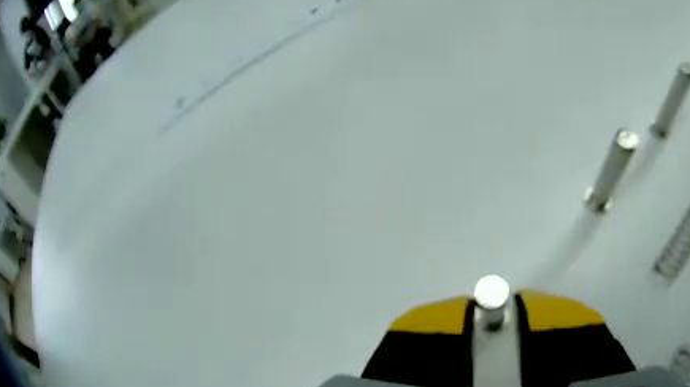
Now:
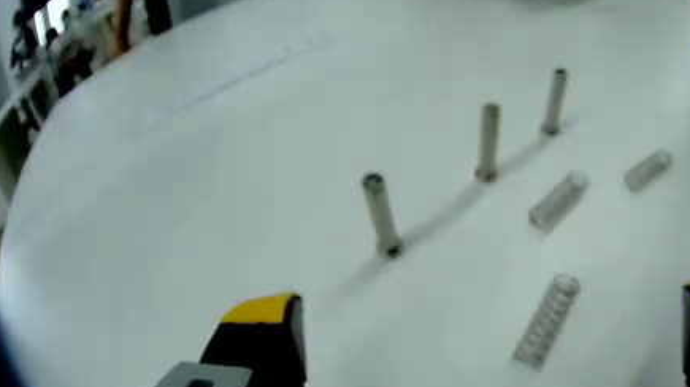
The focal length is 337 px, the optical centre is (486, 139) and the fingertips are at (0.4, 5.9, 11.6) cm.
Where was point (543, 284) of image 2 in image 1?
[669, 350]
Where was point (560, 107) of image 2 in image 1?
[677, 110]
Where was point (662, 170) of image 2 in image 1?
out of view
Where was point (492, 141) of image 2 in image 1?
[617, 173]
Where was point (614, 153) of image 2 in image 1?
out of view
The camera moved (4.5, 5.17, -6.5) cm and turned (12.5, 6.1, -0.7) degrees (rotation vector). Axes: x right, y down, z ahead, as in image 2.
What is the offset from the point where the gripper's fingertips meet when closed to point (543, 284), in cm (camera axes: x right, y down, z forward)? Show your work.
Same point in image 1: (669, 350)
Lens distortion: too large to triangulate
Depth ~ 17.6 cm
Right of the camera ~ 3.2 cm
Down from the camera ~ 8.2 cm
Offset = (right, down, depth) - fingertips = (3.2, 8.2, 17.6) - (0.4, 5.9, 11.6) = (2.8, 2.3, 6.0) cm
Between the fingers? no
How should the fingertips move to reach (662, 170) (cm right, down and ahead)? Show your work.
Same point in image 1: out of view, so can't triangulate
Depth ~ 25.1 cm
Right of the camera ~ 14.5 cm
Down from the camera ~ 2.5 cm
Offset = (right, down, depth) - fingertips = (14.5, 2.5, 25.1) - (0.4, 5.9, 11.6) = (14.1, -3.4, 13.5) cm
Between the fingers? no
